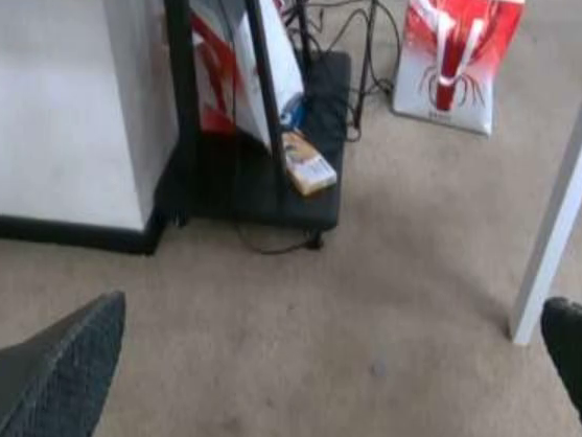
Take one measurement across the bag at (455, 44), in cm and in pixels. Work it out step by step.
Real span ≈ 26.4 cm
Edges: (404, 31), (502, 56)
Span in the image = √((502 − 404)² + (56 − 31)²) = 101 px
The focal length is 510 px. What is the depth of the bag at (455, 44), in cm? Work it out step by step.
Depth = focal length × real span / span in the image = 510 × 26.4 / 101 = 133.3 cm
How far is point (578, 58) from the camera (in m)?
1.810
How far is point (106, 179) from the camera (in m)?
1.046
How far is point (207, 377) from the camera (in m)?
0.932
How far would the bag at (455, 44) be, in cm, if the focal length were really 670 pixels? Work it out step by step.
Depth = focal length × real span / span in the image = 670 × 26.4 / 101 = 175.1 cm
